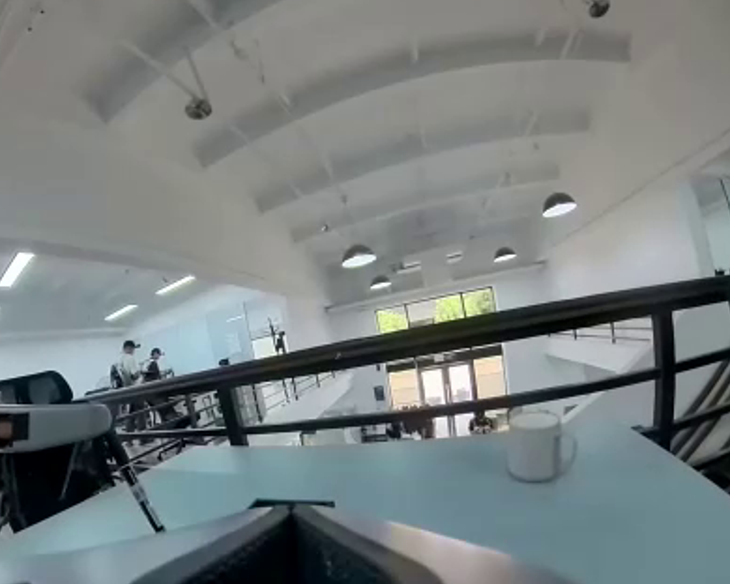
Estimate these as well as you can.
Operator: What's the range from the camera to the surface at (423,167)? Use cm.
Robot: 509.5 cm
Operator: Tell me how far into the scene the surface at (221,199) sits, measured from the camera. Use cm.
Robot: 410.5 cm
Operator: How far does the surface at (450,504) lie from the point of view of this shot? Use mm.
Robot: 364 mm
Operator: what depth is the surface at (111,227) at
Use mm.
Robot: 2158 mm
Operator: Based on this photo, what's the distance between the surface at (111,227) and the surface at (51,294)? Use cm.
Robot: 344.9 cm
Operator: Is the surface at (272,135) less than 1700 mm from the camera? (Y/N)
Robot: N
